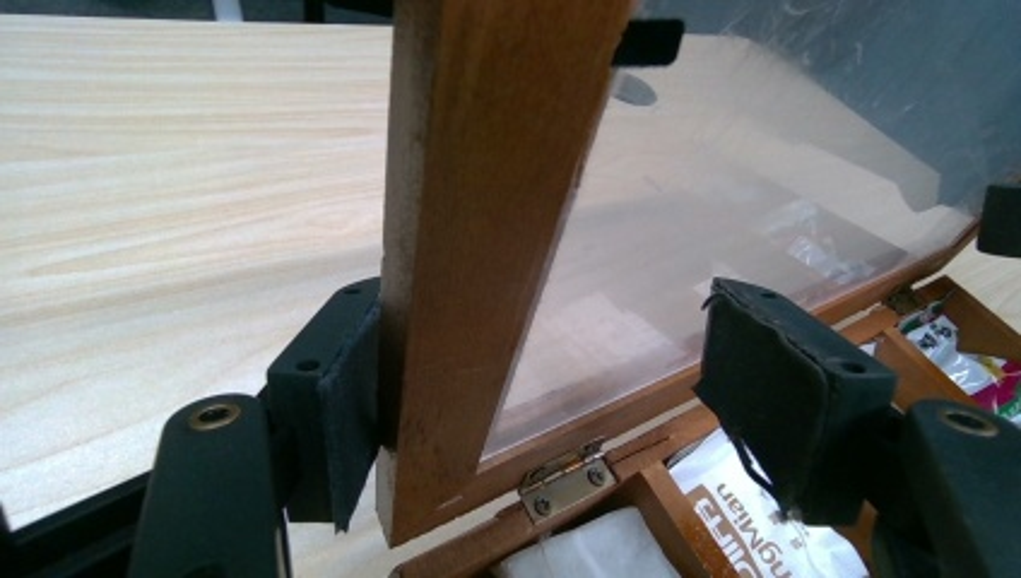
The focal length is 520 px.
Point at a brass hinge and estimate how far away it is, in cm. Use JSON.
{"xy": [576, 475], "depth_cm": 12.7}
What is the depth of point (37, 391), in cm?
15.5
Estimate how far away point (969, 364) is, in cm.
20.5
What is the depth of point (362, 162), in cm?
25.9
